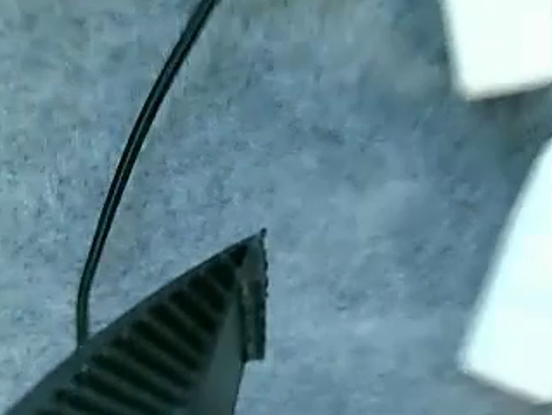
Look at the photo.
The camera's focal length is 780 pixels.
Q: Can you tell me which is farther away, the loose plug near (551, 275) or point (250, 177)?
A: Probably point (250, 177).
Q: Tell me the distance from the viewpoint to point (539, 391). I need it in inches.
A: About 6 inches.
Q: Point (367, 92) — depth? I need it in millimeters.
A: The depth is 204 millimeters.
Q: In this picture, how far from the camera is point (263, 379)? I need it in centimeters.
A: 22 centimeters from the camera.
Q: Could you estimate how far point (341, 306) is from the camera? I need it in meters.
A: Roughly 0.21 meters from the viewpoint.
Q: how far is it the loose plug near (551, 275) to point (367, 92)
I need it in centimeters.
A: About 7 centimeters, straight-line.
